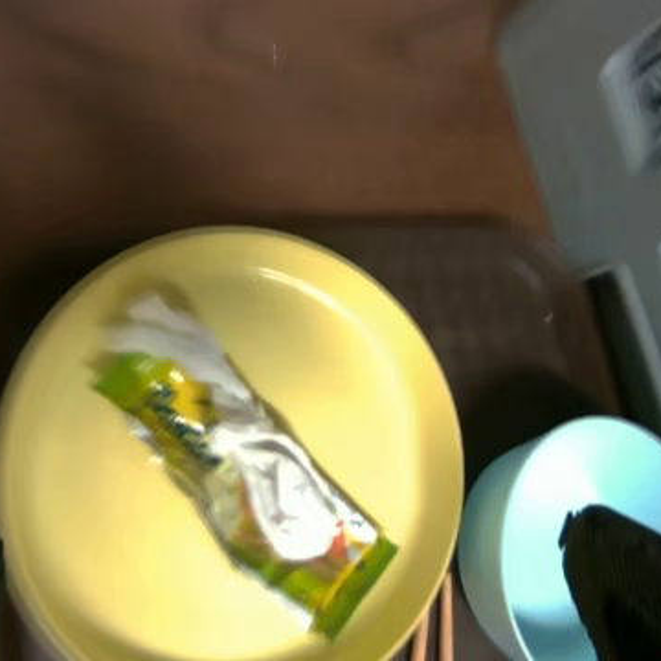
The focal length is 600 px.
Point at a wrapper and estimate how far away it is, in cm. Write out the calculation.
Location: (296, 535)
Opposite edges: (116, 326), (357, 603)
Apparent size = sqrt((357 - 116)^2 + (603 - 326)^2) = 367 px
Physical size ≈ 13.7 cm
Depth = focal length * physical size / apparent size = 600 * 13.7 / 367 = 22.4 cm
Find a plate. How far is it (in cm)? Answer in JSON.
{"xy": [129, 588], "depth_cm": 21.7}
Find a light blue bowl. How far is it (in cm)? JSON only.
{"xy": [597, 461], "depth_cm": 28.4}
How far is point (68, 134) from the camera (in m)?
0.253
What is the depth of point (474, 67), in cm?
34.4
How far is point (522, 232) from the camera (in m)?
0.327
